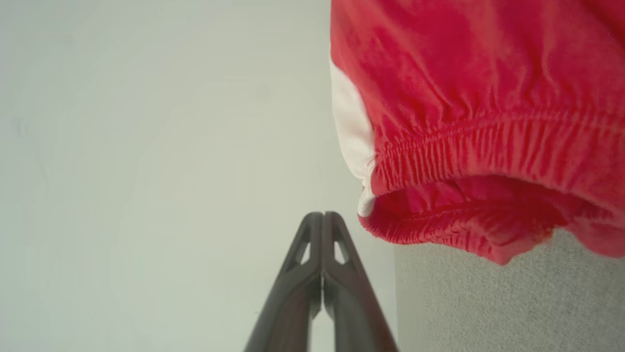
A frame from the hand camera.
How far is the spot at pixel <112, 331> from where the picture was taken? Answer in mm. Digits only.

611

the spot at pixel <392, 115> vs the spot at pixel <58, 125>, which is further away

spot at pixel <58, 125>

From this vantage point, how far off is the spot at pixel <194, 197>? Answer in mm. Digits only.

539

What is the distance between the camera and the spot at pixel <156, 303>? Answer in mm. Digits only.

601

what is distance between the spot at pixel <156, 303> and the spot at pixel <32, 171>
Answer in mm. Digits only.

293

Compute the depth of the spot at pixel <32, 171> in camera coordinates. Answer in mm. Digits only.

500

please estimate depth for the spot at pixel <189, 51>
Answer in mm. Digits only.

465

